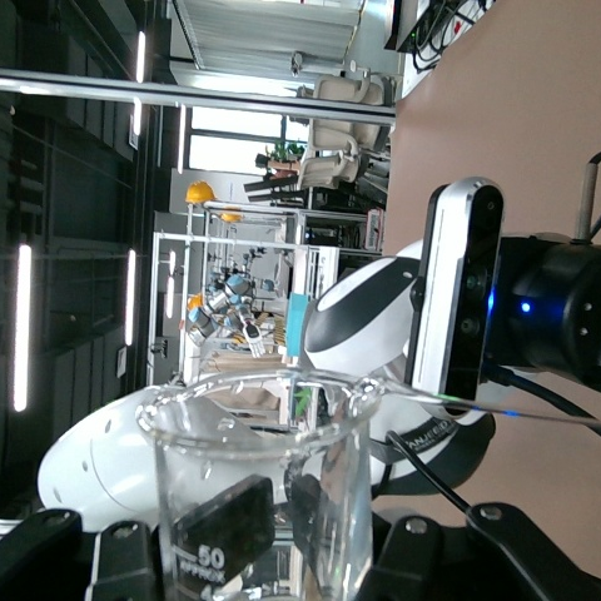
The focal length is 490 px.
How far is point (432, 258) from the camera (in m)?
0.23
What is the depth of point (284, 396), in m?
0.14
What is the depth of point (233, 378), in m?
0.14
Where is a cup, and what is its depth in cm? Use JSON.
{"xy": [263, 481], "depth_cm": 9.3}
